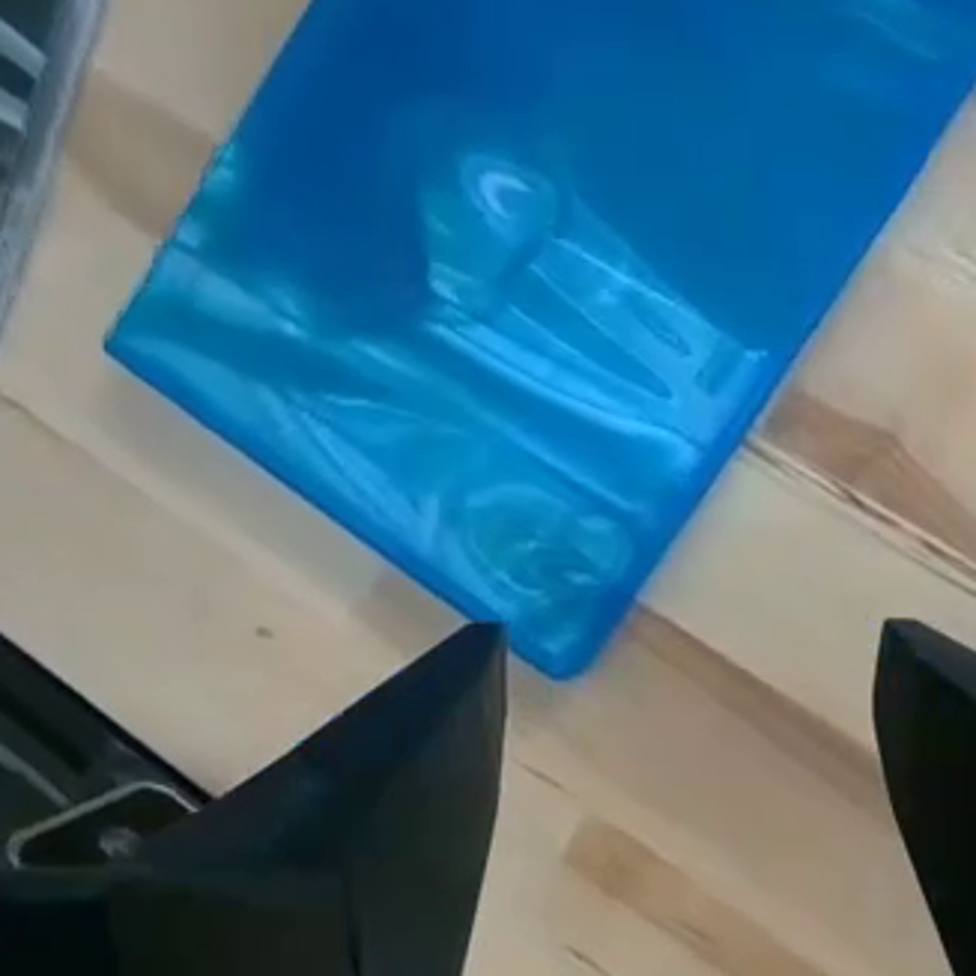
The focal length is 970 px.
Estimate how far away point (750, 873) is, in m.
0.202
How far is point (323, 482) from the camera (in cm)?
21.9
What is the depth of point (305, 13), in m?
0.223
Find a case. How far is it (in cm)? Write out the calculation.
Position in the image: (565, 165)
Opposite edges: (313, 5), (808, 334)
Size in the image = √((808 − 313)² + (334 − 5)²) = 594 px
Real size ≈ 13.9 cm
Distance = focal length × real size ÷ size in the image = 970 × 13.9 ÷ 594 = 22.7 cm
